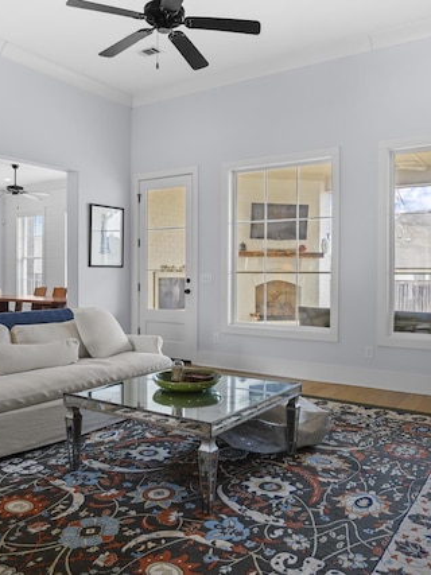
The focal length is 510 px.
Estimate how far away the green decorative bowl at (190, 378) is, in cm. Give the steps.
Edges: (153, 378), (220, 378)
Real size ~ 37.7 cm
Apparent size = 220 - 153 = 67 px
Distance from the camera = focal length * real size / apparent size = 510 * 37.7 / 67 = 287.0 cm
